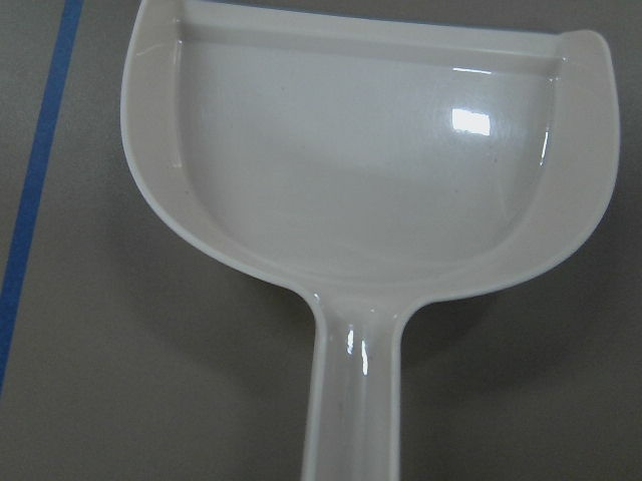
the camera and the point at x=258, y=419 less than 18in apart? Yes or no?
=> Yes
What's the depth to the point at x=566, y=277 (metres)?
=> Roughly 0.238m.
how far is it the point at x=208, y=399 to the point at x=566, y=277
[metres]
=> About 0.189m apart.
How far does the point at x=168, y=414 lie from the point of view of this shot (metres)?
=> Close to 0.221m.
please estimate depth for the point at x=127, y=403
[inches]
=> Depth: 8.7in.
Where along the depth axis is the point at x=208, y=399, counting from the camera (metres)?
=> About 0.223m from the camera.
